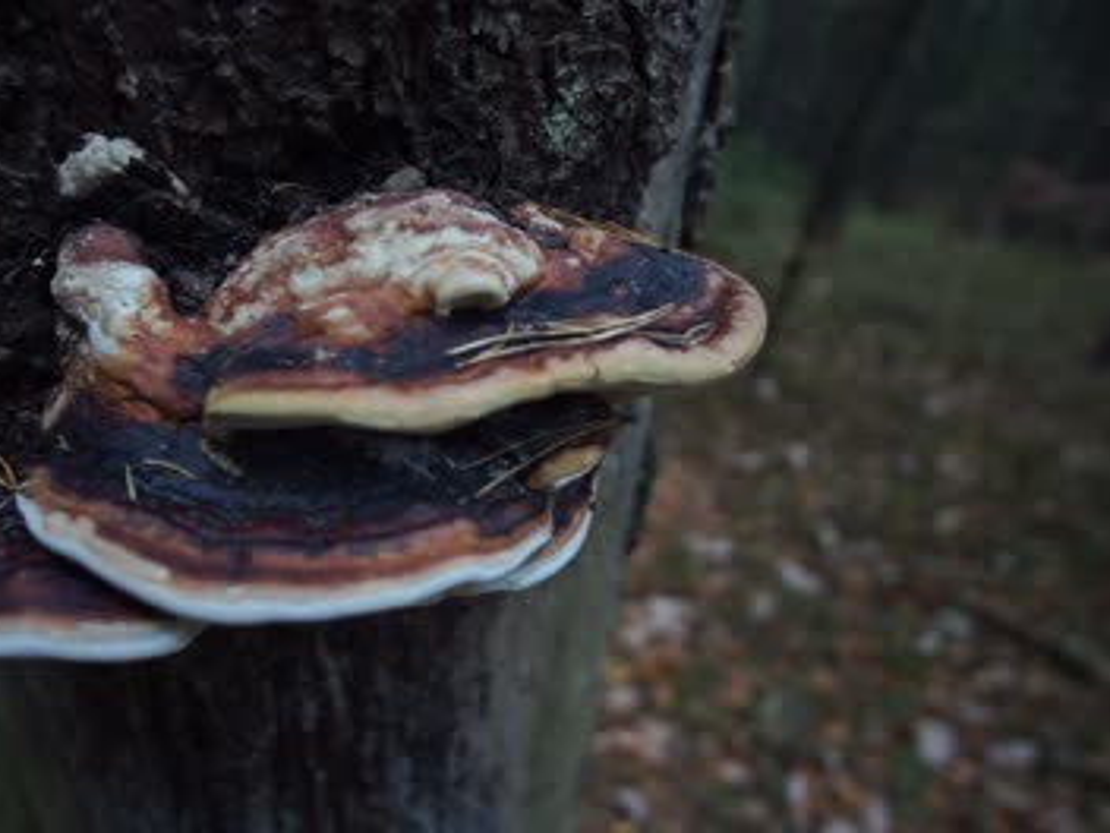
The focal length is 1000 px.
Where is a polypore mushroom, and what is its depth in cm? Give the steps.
Location: (402, 317)
Edge pixels: (74, 317), (761, 304)
Size in pixels = sqrt((761 - 74)^2 + (317 - 304)^2) = 687 px
Actual size ≈ 18.8 cm
Depth = focal length * actual size / size in pixels = 1000 * 18.8 / 687 = 27.4 cm
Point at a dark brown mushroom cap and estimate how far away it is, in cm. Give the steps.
Location: (297, 509)
Edge pixels: (26, 522), (550, 503)
Size in pixels = sqrt((550 - 26)^2 + (522 - 503)^2) = 524 px
Actual size ≈ 13.8 cm
Depth = focal length * actual size / size in pixels = 1000 * 13.8 / 524 = 26.3 cm
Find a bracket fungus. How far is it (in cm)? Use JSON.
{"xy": [307, 433], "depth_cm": 27.7}
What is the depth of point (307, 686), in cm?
32.2
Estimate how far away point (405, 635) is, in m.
0.327
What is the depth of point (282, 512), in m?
0.265
